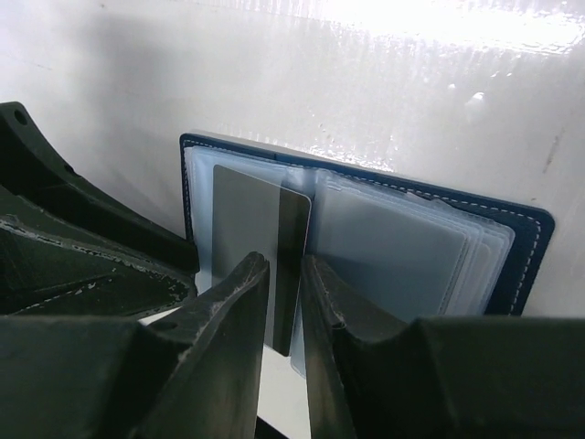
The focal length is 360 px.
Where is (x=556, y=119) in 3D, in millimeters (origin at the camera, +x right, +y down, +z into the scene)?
(77, -28, 103)

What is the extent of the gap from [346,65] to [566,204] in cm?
8.5

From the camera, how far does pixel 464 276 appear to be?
124 mm

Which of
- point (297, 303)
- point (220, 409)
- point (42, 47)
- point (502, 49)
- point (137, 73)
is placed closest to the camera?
point (220, 409)

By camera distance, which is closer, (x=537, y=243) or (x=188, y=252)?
(x=537, y=243)

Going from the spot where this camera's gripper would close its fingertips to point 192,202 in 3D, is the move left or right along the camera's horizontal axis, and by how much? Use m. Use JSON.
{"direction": "left", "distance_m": 0.049}

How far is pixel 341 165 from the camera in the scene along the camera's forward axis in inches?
5.55

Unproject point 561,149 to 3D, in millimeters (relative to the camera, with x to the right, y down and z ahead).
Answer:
(80, -20, 104)

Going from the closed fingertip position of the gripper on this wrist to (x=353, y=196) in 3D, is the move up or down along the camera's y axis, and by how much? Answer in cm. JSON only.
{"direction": "up", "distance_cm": 2.7}

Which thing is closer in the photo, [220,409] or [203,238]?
[220,409]

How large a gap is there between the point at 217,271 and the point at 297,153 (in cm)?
8.1

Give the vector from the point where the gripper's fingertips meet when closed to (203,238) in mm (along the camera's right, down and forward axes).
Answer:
(-44, -7, 42)

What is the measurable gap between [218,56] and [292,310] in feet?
0.395

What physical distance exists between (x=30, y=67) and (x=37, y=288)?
176mm

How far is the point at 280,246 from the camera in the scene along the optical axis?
163 mm

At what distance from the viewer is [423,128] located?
123 millimetres

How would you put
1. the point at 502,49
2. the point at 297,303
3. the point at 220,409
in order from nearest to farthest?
1. the point at 220,409
2. the point at 502,49
3. the point at 297,303

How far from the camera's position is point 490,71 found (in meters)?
0.108

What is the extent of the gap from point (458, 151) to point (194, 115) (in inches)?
4.76

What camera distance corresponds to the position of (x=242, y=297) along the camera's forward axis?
9.3 cm

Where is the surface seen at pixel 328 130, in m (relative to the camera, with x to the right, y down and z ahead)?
(0.015, -0.034, 0.141)

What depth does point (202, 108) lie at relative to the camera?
0.172m

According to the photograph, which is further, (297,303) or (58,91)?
(58,91)

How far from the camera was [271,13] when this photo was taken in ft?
0.461

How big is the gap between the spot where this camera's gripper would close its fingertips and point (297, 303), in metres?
0.028

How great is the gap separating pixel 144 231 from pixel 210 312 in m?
0.116

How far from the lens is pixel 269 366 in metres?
0.197
